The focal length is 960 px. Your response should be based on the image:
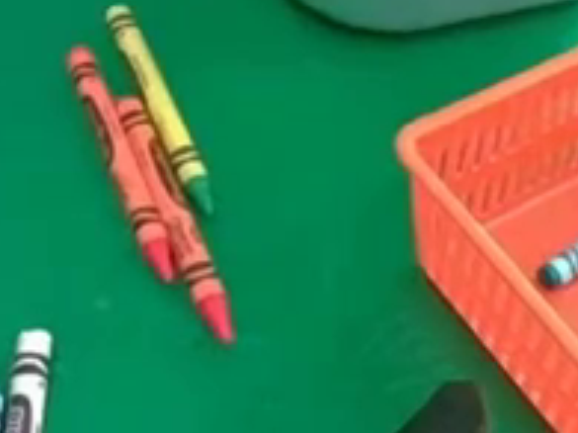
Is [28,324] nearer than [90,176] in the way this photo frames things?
Yes

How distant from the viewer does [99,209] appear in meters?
0.306

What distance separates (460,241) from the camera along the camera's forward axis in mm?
255

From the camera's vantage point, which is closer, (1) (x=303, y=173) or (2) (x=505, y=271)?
(2) (x=505, y=271)

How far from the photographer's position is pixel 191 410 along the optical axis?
0.884 ft

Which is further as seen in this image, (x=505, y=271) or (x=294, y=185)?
(x=294, y=185)

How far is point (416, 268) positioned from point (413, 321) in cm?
1.9

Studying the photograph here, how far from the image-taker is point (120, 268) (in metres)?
0.295

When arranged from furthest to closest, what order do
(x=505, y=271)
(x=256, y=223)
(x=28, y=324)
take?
(x=256, y=223) > (x=28, y=324) > (x=505, y=271)

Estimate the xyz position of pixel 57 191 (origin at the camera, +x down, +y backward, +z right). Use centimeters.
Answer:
(-0.7, -30.9, -6.7)

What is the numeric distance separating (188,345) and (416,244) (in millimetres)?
73

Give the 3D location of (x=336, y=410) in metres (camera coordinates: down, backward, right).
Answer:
(0.055, -0.272, 0.014)

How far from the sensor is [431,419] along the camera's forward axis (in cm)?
9.2

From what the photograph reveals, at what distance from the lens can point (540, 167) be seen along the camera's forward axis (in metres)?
0.307

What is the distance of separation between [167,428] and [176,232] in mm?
59

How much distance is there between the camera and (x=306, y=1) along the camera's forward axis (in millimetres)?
356

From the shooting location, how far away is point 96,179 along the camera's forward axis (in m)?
0.313

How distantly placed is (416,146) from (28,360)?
116mm

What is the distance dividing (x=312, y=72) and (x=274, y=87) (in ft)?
0.051

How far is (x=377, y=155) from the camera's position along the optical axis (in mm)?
328

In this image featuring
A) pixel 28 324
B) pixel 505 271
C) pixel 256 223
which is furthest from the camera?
pixel 256 223

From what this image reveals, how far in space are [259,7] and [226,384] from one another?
15.2 cm

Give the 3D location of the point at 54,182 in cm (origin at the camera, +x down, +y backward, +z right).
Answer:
(-1.0, -31.1, -6.9)
